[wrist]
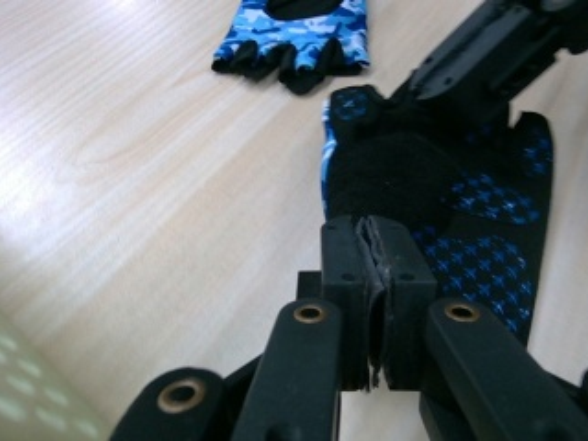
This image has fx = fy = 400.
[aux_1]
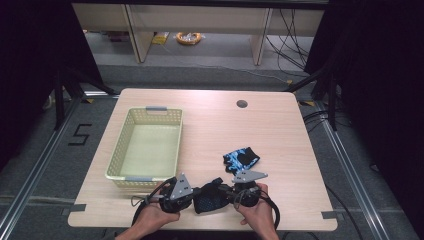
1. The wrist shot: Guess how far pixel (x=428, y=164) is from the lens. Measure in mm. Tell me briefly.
Approximately 133 millimetres.
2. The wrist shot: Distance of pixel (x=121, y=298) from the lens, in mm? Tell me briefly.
About 168 millimetres.
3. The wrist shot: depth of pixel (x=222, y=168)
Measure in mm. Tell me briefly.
I'd say 199 millimetres.
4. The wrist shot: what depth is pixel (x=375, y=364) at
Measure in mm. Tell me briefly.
The camera is 81 millimetres from pixel (x=375, y=364).
